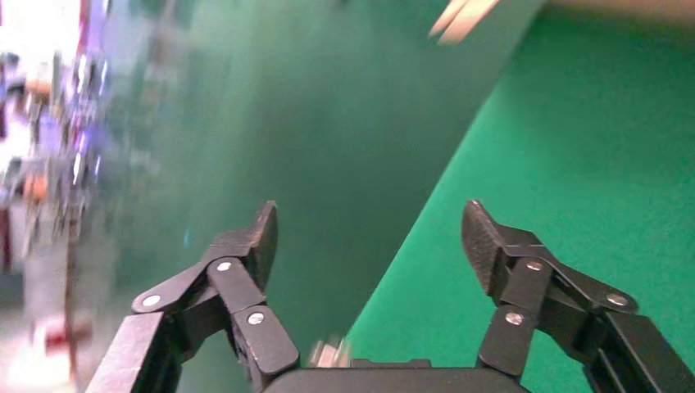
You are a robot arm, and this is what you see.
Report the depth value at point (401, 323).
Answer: ~40 cm
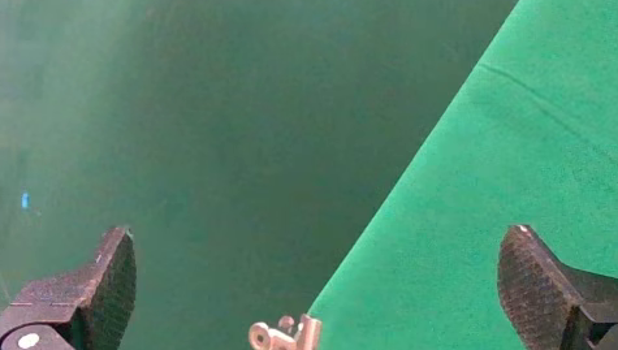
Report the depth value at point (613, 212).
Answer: ~29 cm
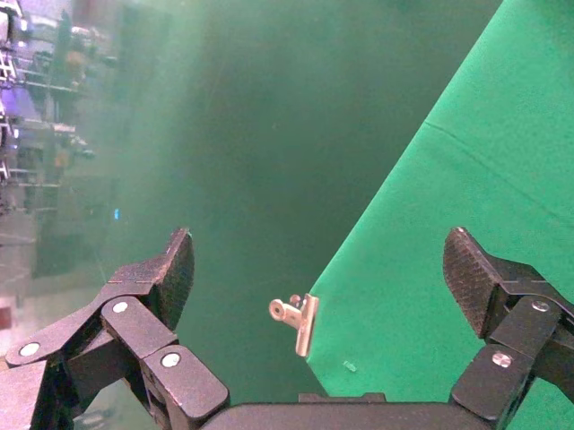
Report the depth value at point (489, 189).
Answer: ~29 cm
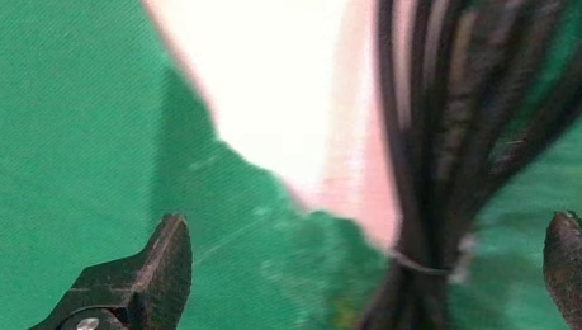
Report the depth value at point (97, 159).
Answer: ~22 cm
